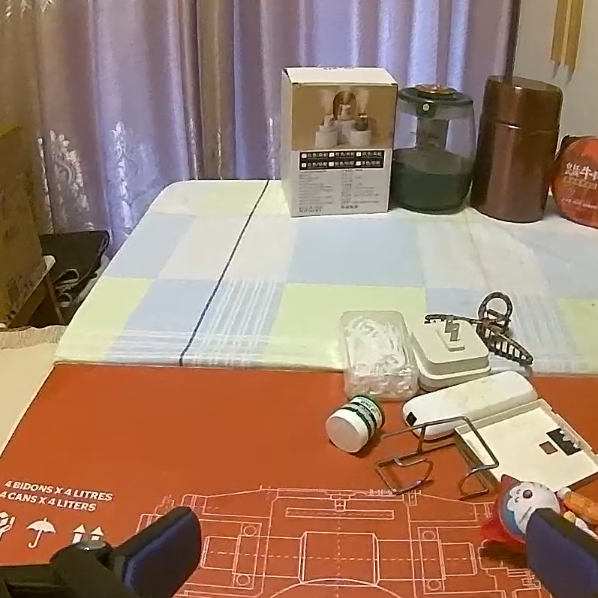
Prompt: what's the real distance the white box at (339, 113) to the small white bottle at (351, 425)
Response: That's roughly 42.6 cm.

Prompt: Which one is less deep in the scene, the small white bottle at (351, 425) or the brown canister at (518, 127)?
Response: Looks like the small white bottle.

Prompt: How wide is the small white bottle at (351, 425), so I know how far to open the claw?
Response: About 4.2 cm.

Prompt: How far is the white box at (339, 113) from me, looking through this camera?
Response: Its depth is about 62.5 cm.

